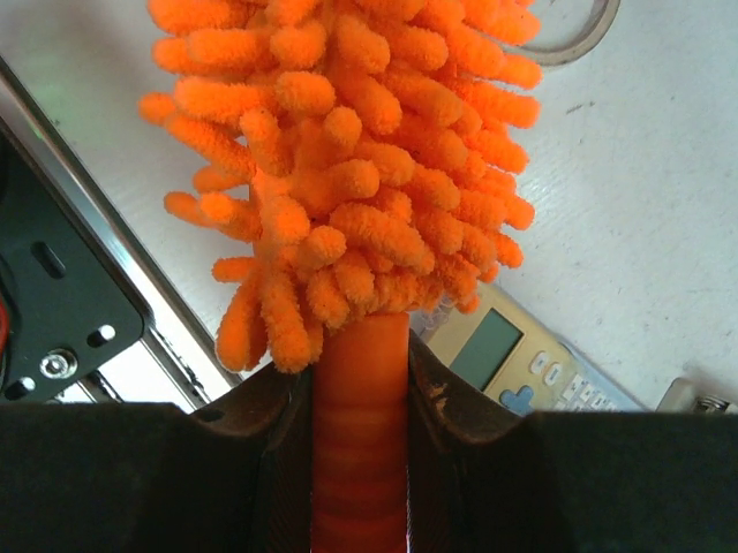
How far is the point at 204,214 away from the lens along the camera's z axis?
10.1 centimetres

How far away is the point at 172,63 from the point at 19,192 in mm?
122

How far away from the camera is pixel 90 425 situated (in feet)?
0.113

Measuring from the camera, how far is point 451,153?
0.094m

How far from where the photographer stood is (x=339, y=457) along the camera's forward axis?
0.339ft

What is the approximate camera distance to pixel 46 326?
17.7cm

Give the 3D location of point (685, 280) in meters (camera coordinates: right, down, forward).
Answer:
(0.183, -0.001, 0.261)

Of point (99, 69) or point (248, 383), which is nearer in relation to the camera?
point (248, 383)

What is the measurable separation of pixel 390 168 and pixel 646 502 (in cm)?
7.0

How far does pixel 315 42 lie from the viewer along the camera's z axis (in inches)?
3.41

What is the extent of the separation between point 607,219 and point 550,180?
41 millimetres

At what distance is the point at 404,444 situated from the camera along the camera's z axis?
10.6 centimetres

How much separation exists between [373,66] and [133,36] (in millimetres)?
151

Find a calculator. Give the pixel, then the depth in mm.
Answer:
[507,350], 221 mm

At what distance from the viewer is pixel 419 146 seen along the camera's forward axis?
0.095 meters

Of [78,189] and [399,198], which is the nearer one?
[399,198]

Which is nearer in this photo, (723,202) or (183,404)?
(183,404)

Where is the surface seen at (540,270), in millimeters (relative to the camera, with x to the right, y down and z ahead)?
(90, -6, 238)
